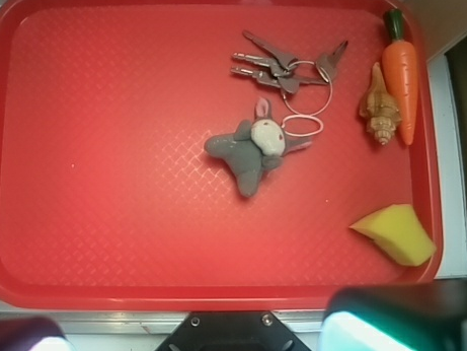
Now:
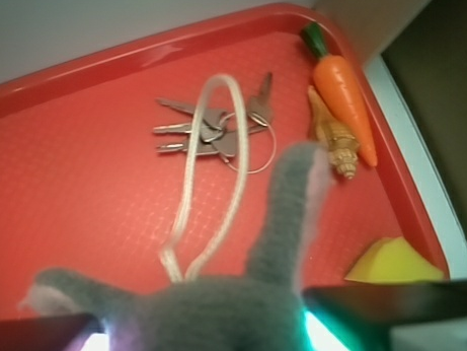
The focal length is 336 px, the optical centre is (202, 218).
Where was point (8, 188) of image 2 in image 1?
[101, 62]
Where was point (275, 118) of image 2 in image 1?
[337, 78]
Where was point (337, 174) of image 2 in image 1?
[373, 139]
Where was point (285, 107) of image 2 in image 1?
[349, 72]
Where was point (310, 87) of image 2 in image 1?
[376, 63]
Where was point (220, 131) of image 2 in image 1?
[287, 71]
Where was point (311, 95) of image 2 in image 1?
[374, 70]
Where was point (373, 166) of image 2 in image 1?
[407, 145]
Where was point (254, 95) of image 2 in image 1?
[327, 54]
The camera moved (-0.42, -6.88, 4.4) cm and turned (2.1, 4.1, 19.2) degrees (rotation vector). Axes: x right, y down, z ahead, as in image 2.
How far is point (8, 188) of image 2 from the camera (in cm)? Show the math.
In image 1: (101, 62)
Lens distortion: too large to triangulate
Depth by eye ≈ 25.9 cm
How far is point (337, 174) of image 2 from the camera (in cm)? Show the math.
In image 1: (373, 139)
Lens distortion: small
With the camera's turn undone = (373, 139) rotated by (-2.1, -4.1, -19.2) degrees = (311, 108)
Shift in y = 108 - 174 = -66 px
Pixels from centre = 108 - 218 = -110 px
Depth = (focal length · move down - pixels from centre · move ahead) / shift = (336 · (-6.88) - (-110) · 4.4) / (-66) = (-2311.68 - (-484)) / (-66) = -1827.68 / (-66) = 27.7 cm
